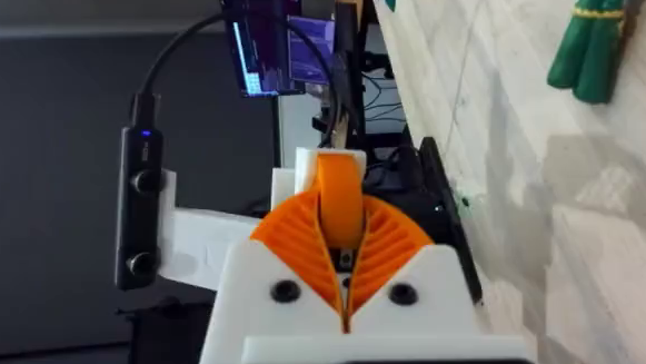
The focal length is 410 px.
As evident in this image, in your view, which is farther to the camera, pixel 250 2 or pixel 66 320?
pixel 250 2

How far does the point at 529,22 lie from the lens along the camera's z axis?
289mm

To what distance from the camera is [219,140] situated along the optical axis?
2.29m

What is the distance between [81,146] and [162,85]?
0.57 meters

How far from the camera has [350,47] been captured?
84.2 cm

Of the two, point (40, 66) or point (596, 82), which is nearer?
point (596, 82)

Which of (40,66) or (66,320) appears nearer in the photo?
(66,320)

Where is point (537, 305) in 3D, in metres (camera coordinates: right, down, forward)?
(0.161, 0.093, 0.300)

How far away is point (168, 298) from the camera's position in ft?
5.74

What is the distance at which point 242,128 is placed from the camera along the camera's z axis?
2327 millimetres

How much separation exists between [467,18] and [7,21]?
9.235 ft

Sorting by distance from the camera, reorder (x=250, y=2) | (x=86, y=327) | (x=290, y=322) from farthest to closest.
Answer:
(x=250, y=2) → (x=86, y=327) → (x=290, y=322)

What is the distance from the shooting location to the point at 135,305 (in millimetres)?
1796

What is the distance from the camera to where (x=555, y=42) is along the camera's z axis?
0.26m

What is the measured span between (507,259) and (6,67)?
2.67 meters

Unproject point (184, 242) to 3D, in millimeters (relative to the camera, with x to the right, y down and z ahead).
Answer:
(-109, 47, 322)

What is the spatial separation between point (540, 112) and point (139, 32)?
2529 mm

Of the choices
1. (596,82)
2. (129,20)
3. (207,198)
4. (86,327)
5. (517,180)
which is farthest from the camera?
(129,20)

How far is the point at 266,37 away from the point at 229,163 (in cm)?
70.7

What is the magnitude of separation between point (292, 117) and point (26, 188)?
1.38 m

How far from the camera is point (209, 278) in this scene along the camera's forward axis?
318 mm

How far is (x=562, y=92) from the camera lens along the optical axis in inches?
10.23

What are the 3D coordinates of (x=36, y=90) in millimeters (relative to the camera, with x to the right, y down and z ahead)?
(-1482, -472, 2140)
